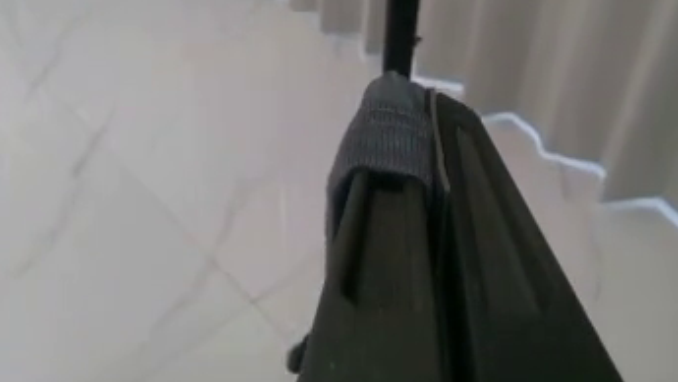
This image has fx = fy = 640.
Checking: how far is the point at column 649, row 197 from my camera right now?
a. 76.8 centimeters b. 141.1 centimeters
b
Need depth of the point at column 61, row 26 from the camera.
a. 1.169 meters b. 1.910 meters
b
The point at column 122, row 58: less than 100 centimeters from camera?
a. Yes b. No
b
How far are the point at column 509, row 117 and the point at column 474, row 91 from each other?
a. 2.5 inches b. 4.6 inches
b
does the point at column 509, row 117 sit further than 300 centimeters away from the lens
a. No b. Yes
a
